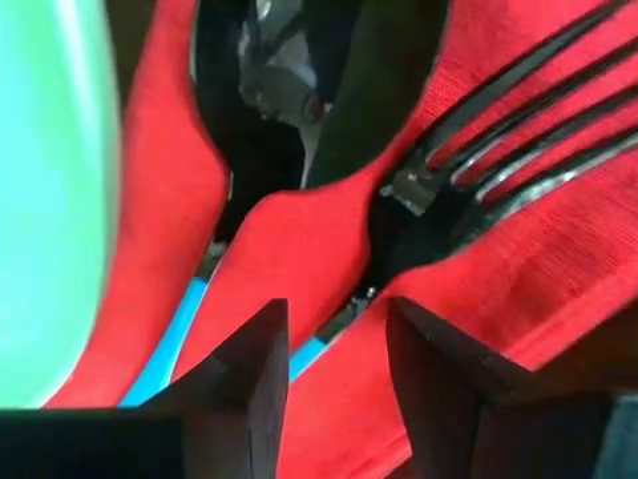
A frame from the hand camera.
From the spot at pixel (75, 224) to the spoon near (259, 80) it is 2.6 inches.
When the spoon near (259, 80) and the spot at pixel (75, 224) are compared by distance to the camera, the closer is the spoon near (259, 80).
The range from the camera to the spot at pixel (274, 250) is 4.2 inches.
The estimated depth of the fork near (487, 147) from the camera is 3.4 inches.
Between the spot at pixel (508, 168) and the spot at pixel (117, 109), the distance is 3.3 inches.
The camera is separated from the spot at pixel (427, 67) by 3.1 inches.
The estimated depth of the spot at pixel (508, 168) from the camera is 3.4 inches.
